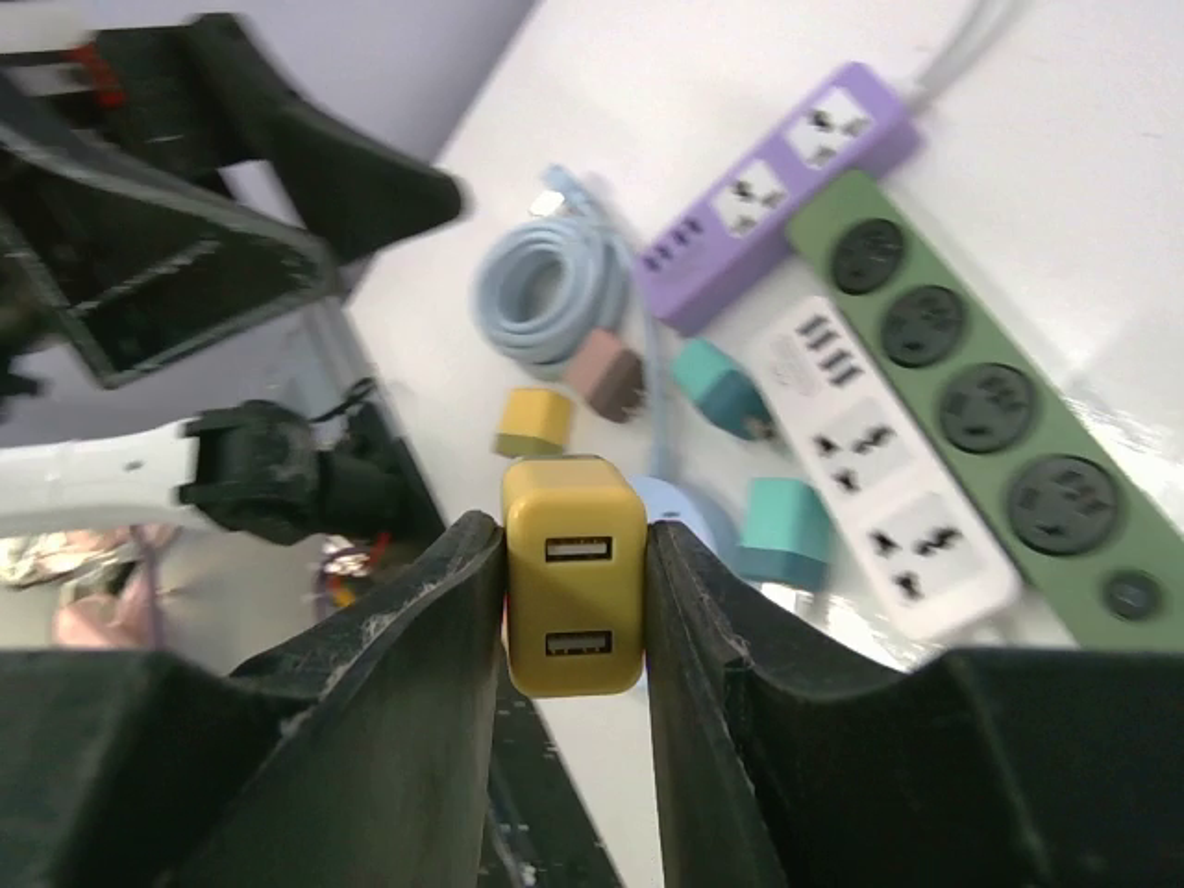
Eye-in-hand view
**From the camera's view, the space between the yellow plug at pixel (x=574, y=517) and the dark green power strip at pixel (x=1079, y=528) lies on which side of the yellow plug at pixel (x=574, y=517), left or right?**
Right.

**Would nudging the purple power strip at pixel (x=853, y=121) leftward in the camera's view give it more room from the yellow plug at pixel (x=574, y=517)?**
No.

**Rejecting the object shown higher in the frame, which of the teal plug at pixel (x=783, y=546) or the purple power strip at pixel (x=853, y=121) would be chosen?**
The teal plug.

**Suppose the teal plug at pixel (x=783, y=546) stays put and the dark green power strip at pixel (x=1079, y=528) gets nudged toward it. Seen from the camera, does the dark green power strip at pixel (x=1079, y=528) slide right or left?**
Left.

